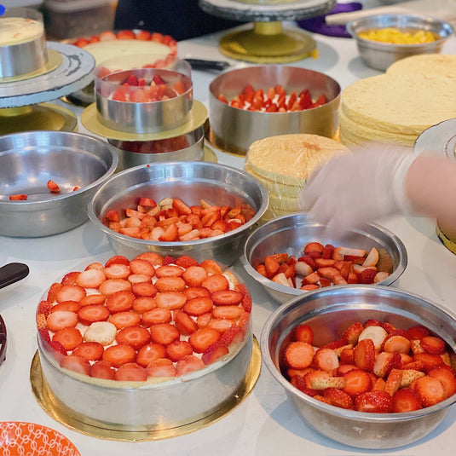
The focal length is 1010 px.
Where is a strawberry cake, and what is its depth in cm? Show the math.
Pixel: (145, 341)
Opposite edges: (39, 353), (251, 329)
Apparent size = √((251 − 39)² + (353 − 329)²) = 213 px
Actual size ≈ 23.0 cm
Depth = focal length × actual size / apparent size = 1010 × 23.0 / 213 = 109.1 cm
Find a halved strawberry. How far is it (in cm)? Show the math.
Pixel: (134, 337)
Opposite edges: (116, 337), (150, 337)
Apparent size = 150 − 116 = 34 px
Actual size ≈ 3.7 cm
Depth = focal length × actual size / apparent size = 1010 × 3.7 / 34 = 109.9 cm
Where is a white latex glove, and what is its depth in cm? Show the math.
Pixel: (358, 188)
Opposite edges: (304, 210), (417, 156)
Apparent size = √((417 − 304)² + (210 − 156)²) = 125 px
Actual size ≈ 13.9 cm
Depth = focal length × actual size / apparent size = 1010 × 13.9 / 125 = 112.3 cm
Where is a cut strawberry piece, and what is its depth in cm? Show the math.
Pixel: (373, 402)
Opposite edges: (354, 402), (392, 402)
Apparent size = 392 − 354 = 38 px
Actual size ≈ 3.8 cm
Depth = focal length × actual size / apparent size = 1010 × 3.8 / 38 = 101.0 cm
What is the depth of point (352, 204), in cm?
112.3
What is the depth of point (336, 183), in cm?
113.6
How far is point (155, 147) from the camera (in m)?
1.563
